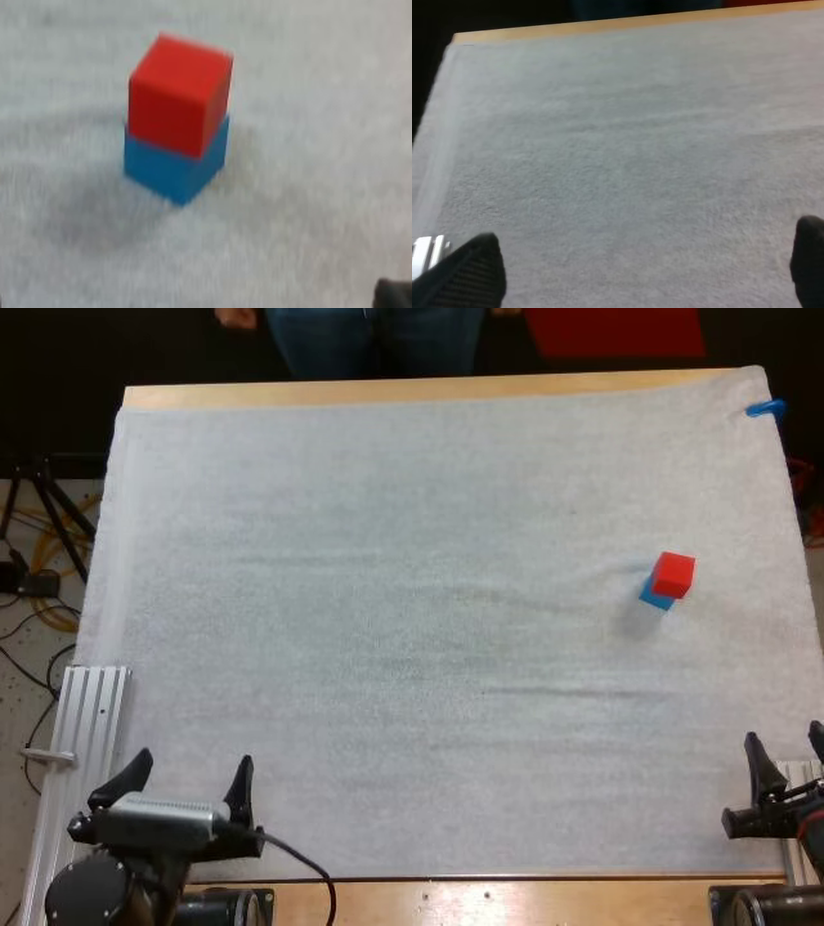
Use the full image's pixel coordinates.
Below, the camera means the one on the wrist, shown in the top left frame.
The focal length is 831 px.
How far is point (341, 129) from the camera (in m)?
0.487
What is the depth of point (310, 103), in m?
0.502
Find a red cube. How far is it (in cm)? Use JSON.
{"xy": [178, 93], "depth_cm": 39.1}
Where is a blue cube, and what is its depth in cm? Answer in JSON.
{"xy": [173, 165], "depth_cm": 42.6}
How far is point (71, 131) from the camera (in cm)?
48.1
